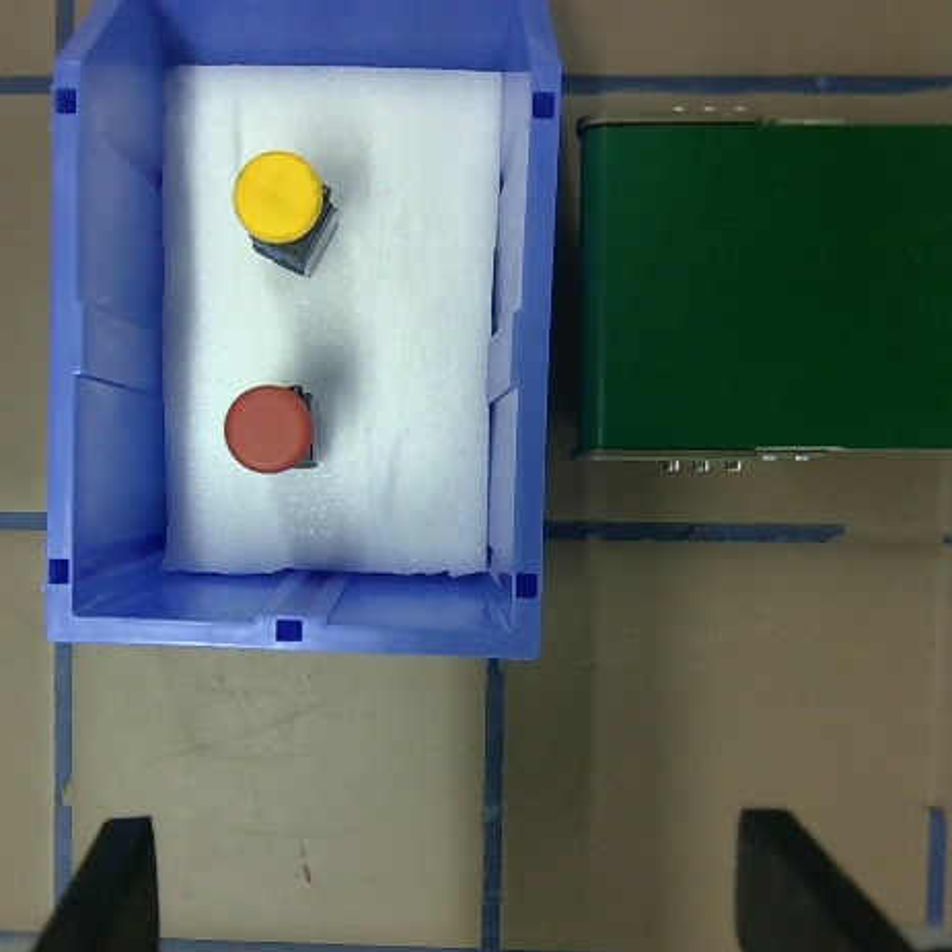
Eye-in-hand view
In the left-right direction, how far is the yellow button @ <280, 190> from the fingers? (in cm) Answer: Around 5.1 centimeters to the left.
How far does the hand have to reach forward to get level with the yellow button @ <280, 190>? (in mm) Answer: 270 millimeters from the fingertips.
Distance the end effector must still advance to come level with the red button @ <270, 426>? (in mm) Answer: That'd be 259 millimeters.
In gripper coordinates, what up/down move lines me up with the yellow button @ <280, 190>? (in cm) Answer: Shift 16.0 centimeters up.
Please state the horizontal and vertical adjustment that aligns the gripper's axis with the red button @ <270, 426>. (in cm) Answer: Move the gripper 5.6 centimeters to the left and 5.9 centimeters up.
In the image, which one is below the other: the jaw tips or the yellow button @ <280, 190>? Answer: In the image, the jaw tips are below the yellow button @ <280, 190>.
